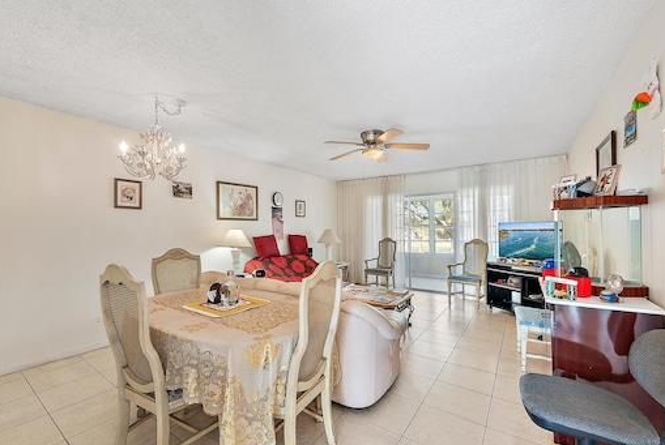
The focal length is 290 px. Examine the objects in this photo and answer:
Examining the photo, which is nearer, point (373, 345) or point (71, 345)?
point (373, 345)

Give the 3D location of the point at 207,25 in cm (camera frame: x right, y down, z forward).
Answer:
(-75, -116, 171)

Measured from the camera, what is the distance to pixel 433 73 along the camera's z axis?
2.34m

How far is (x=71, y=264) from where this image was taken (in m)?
2.78

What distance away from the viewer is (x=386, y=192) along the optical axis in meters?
6.45

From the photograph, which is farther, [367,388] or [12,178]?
[12,178]

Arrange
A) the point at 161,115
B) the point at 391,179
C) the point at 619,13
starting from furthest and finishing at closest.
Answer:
the point at 391,179 → the point at 161,115 → the point at 619,13

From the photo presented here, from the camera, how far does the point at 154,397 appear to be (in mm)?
1427

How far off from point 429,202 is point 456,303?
2.24m

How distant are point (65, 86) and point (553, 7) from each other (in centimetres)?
348

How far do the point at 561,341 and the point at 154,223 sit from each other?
4.02 m

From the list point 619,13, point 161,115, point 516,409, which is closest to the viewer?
point 619,13

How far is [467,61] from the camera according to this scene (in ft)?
7.20

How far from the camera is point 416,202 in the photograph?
21.4ft

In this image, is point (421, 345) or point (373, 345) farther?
point (421, 345)

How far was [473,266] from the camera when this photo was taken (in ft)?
17.2

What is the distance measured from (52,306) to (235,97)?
2.73 meters

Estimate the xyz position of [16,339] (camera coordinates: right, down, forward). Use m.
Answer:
(-2.93, 1.09, 2.42)

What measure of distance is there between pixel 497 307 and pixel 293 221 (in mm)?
3787

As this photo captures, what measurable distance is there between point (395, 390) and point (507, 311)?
3029 mm

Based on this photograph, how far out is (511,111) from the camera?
3.16 metres

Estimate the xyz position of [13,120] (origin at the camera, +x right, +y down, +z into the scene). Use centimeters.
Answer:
(-294, -93, 250)

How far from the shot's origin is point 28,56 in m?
1.92
